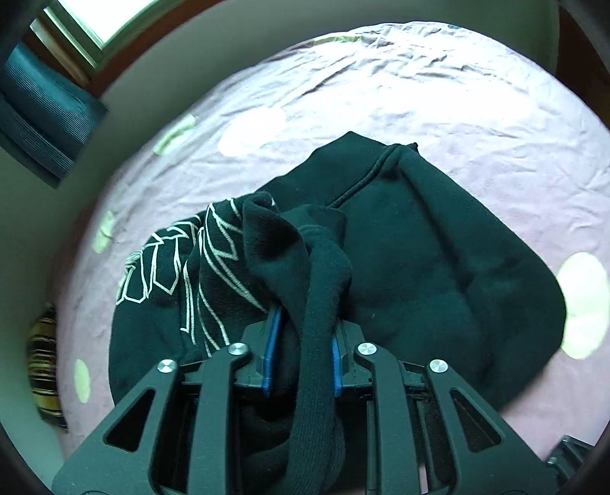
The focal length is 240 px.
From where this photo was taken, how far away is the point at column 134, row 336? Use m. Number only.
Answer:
0.121
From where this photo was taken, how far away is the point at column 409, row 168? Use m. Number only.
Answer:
0.170
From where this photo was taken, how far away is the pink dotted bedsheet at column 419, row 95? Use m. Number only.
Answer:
0.243
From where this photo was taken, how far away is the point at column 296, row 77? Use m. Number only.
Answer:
0.332
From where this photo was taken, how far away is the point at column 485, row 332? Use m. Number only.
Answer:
0.102
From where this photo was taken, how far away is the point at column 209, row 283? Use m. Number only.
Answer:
0.119
